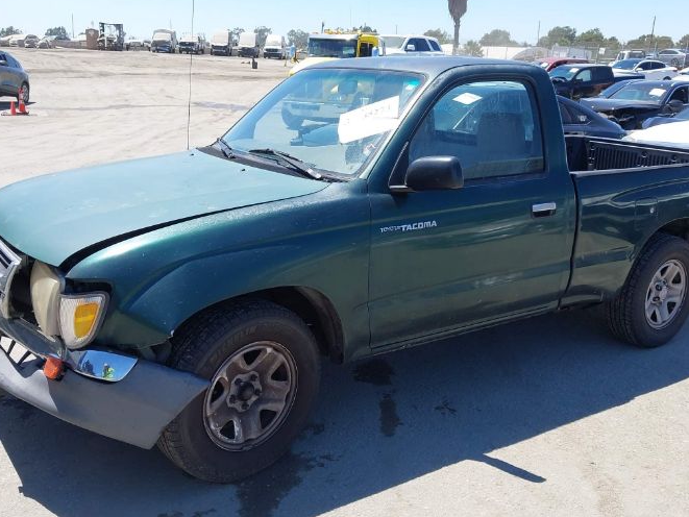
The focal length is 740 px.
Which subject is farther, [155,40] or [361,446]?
[155,40]

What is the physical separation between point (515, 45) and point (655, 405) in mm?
71347

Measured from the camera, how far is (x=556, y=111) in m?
4.41

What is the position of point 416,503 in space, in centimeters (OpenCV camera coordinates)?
(33, 111, 334)

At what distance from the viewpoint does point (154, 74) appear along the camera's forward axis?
38379mm

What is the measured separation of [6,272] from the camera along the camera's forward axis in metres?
3.32

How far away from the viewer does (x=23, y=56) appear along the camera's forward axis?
51.1 meters

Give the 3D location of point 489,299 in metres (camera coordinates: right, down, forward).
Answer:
(0.82, 0.23, 4.18)

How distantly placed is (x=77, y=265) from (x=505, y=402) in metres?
2.53

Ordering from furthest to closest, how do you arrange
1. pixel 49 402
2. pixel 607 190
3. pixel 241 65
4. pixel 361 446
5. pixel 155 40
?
pixel 155 40
pixel 241 65
pixel 607 190
pixel 361 446
pixel 49 402

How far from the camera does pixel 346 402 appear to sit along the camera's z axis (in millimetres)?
4307

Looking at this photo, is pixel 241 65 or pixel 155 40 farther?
pixel 155 40

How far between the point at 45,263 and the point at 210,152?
1.56 m

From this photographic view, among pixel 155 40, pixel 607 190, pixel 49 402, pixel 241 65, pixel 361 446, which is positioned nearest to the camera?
pixel 49 402

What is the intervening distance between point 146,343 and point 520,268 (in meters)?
2.19

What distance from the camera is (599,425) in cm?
409

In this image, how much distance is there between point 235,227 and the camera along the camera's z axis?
10.7 feet

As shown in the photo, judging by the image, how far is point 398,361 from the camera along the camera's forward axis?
491 centimetres

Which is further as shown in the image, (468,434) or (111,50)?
(111,50)

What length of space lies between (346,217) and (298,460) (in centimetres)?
123

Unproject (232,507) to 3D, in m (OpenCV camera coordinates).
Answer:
(-0.49, 1.10, 3.29)

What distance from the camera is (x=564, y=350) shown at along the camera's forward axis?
514cm

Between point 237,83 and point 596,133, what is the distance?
2608 cm
